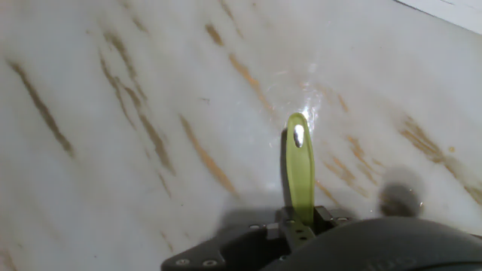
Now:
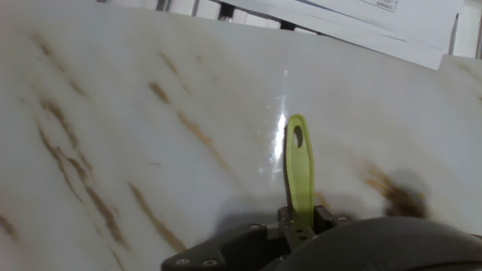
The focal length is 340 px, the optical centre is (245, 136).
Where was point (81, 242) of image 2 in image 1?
[133, 163]
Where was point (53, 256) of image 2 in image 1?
[107, 174]
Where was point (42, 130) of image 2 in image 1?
[104, 60]
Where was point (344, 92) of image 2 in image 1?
[388, 47]
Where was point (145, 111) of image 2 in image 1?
[199, 51]
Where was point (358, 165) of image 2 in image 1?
[395, 117]
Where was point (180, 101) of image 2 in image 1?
[232, 44]
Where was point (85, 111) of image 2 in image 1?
[144, 46]
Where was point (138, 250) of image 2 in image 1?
[184, 175]
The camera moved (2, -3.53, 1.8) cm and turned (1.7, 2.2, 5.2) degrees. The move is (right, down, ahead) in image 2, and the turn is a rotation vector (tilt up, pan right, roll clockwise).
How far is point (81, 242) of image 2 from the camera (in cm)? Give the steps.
Same point in image 1: (133, 163)
Lens distortion: small
Without the rotation = (133, 163) rotated by (-1.7, -2.2, -5.2) degrees = (121, 184)
Disparity in y = 184 − 242 = -58 px
Pixels from centre = 184 − 136 = 48 px
Depth = (focal length × move down − pixels from centre × move ahead) / disparity = (340 × (-3.53) − 48 × 1.8) / (-58) = (-1200.2 − 86.4) / (-58) = -1286.6 / (-58) = 22.2 cm
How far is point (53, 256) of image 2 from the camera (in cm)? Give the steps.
Same point in image 1: (107, 174)
Lens distortion: small
Without the rotation = (107, 174) rotated by (-1.7, -2.2, -5.2) degrees = (96, 198)
Disparity in y = 198 − 256 = -58 px
Pixels from centre = 198 − 136 = 62 px
Depth = (focal length × move down − pixels from centre × move ahead) / disparity = (340 × (-3.53) − 62 × 1.8) / (-58) = (-1200.2 − 111.6) / (-58) = -1311.8 / (-58) = 22.6 cm
